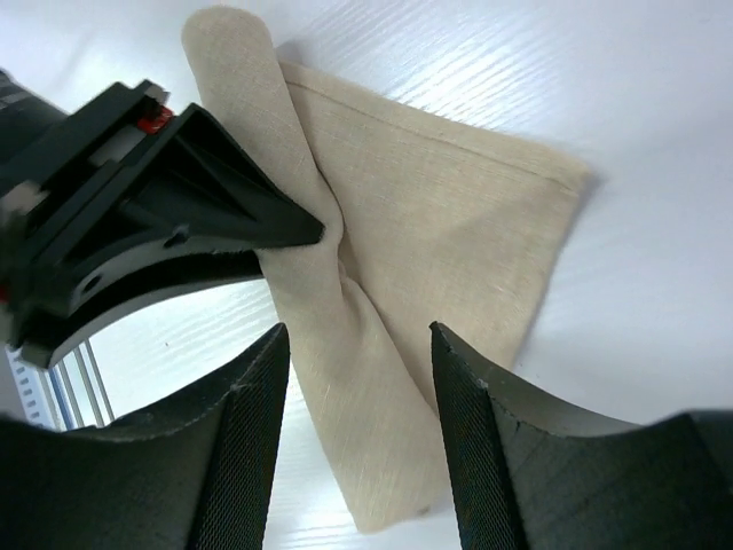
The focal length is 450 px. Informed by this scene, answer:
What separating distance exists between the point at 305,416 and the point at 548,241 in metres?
0.163

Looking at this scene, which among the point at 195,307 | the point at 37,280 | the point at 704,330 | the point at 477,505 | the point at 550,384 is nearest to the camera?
the point at 477,505

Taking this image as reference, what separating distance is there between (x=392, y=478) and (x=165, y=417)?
0.146 m

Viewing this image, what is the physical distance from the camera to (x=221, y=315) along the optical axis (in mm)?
280

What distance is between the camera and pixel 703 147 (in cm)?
15.5

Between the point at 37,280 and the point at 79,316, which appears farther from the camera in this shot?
the point at 79,316

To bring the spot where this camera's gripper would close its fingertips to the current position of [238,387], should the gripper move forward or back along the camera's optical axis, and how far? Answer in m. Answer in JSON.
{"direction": "back", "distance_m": 0.052}

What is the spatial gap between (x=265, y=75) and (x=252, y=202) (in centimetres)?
6.7

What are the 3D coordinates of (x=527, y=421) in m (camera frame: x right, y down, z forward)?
(0.028, 0.025, 0.078)

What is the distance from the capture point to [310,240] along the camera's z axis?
0.210m

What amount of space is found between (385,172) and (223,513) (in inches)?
6.57

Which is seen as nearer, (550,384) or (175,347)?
(550,384)

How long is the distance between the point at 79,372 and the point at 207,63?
29.0 cm

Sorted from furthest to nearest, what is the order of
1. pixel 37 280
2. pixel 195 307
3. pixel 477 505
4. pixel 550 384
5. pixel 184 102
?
pixel 195 307 > pixel 184 102 > pixel 550 384 > pixel 37 280 > pixel 477 505

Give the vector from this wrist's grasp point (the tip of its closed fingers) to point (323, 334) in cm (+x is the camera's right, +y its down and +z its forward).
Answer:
(-1.7, 0.6, 6.1)

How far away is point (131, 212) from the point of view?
148mm

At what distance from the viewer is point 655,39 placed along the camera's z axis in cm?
15.7

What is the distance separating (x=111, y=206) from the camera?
0.463 ft

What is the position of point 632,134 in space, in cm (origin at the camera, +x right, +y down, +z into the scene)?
(9.9, -5.2, 16.4)

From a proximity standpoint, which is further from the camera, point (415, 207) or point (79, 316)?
point (415, 207)

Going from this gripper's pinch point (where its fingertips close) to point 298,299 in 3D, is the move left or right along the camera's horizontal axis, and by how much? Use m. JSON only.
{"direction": "left", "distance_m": 0.029}

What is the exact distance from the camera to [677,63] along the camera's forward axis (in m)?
0.155

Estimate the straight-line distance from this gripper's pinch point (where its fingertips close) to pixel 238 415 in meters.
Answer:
0.065

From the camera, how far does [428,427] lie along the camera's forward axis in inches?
7.97

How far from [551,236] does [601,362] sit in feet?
0.180

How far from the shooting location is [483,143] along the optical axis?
0.622 feet

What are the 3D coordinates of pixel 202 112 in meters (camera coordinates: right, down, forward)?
(-0.068, -0.068, 0.186)
